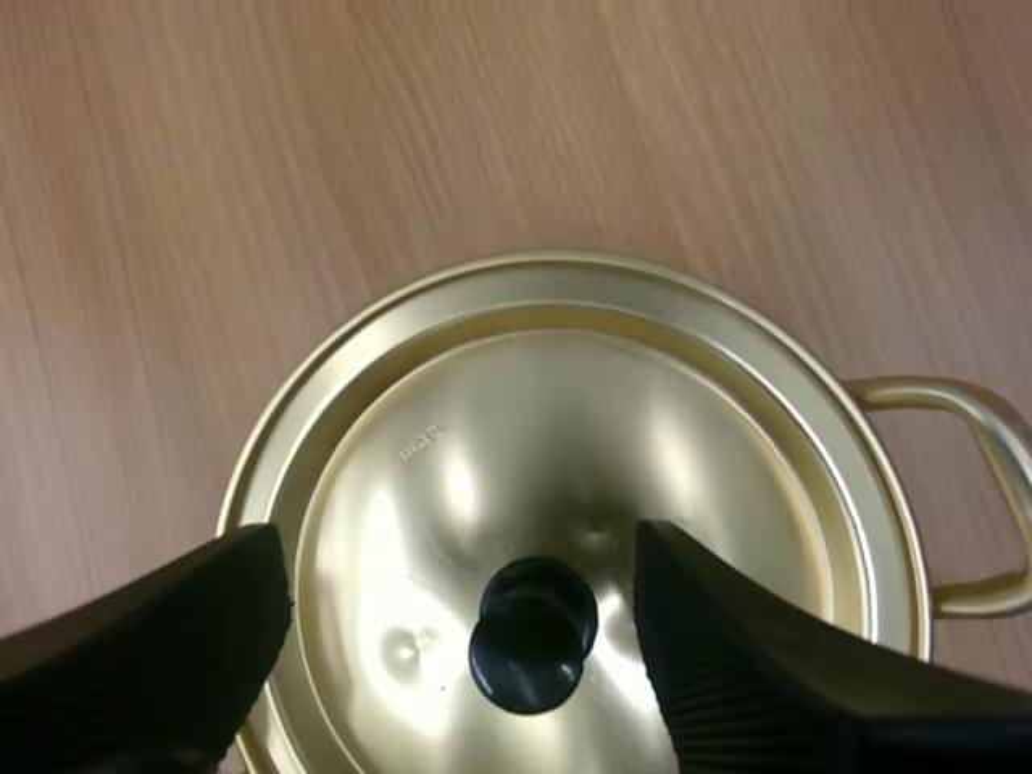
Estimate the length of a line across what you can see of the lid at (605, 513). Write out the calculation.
True span: about 16.5 cm
Endpoints: (224, 513), (898, 513)
Apparent span = 898 - 224 = 674 px
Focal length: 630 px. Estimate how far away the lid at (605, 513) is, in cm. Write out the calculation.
Depth = focal length * true span / apparent span = 630 * 16.5 / 674 = 15.4 cm
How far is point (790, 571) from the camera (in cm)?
15.2
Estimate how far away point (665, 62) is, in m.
0.22
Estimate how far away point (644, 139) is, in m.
0.22
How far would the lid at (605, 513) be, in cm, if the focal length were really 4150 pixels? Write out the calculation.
Depth = focal length * true span / apparent span = 4150 * 16.5 / 674 = 101.6 cm
